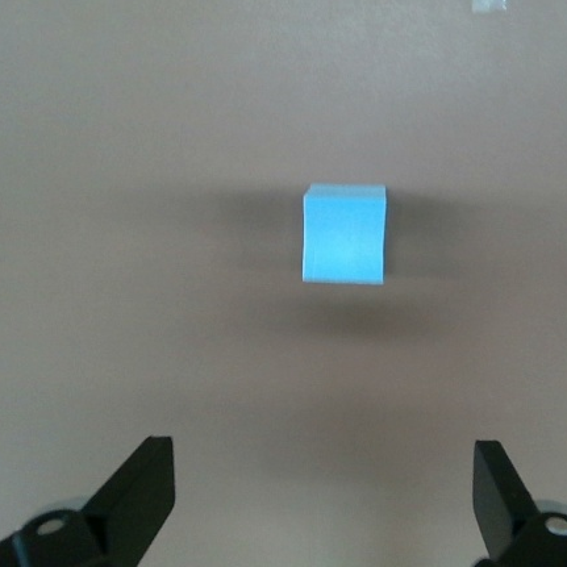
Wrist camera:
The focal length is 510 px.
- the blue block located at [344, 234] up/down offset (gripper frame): up: 6 cm
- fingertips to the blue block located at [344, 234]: 20 cm
